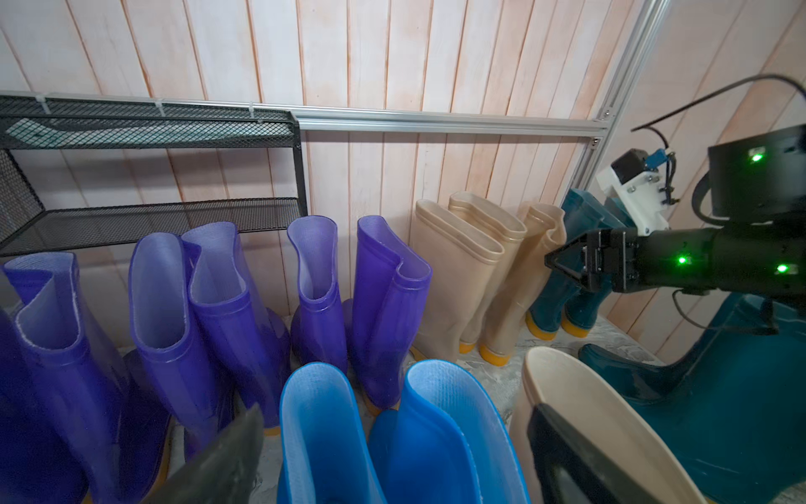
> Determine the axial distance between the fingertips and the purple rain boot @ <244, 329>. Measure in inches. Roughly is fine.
6in or so.
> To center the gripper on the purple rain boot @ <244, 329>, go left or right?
My answer: left.
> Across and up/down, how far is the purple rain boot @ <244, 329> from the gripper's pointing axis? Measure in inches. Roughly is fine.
The gripper should go 6in left and 4in down.
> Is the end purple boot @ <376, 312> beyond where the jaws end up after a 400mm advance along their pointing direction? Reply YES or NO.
NO.
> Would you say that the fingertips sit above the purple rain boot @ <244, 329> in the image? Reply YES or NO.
NO.
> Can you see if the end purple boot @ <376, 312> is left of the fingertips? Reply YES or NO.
YES.
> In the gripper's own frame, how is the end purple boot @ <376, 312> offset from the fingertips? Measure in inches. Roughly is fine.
Move 1in left, 5in down and 9in forward.
